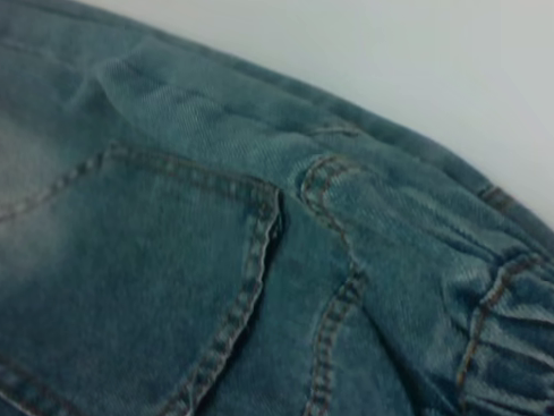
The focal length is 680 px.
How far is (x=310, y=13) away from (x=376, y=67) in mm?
48

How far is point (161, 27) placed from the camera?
0.353 meters

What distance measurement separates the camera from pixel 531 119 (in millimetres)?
280

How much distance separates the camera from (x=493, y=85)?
291 millimetres

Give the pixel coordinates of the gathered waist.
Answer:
(536,372)

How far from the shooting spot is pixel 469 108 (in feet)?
0.948

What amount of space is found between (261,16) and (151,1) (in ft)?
0.212

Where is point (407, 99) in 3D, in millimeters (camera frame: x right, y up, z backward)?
(57, 48, -298)

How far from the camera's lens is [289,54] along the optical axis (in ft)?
1.067

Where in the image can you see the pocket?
(104, 281)

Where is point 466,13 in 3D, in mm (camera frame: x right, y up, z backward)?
(86, 89, -310)

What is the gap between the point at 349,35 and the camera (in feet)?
1.054

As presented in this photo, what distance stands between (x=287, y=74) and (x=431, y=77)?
2.62 inches

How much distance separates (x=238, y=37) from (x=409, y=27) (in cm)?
8.4

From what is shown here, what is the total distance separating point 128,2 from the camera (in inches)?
14.46

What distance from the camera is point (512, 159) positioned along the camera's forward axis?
274mm
